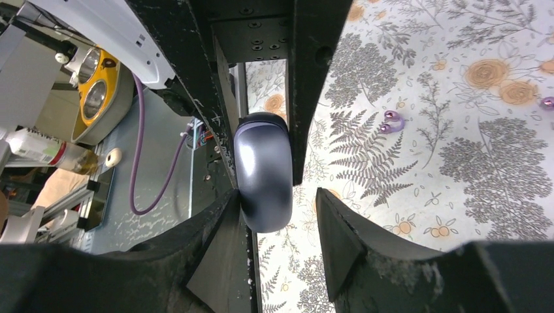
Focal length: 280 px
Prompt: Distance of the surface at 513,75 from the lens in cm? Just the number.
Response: 30.1

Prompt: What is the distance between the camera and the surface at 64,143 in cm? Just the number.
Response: 76.9

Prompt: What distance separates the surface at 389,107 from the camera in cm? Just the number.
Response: 37.0

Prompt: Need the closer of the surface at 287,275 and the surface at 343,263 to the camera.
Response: surface at 343,263

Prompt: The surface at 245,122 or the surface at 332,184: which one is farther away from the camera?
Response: surface at 332,184

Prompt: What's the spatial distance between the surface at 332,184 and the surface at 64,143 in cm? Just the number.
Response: 77.5

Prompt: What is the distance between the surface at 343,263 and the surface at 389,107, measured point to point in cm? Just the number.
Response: 32.6

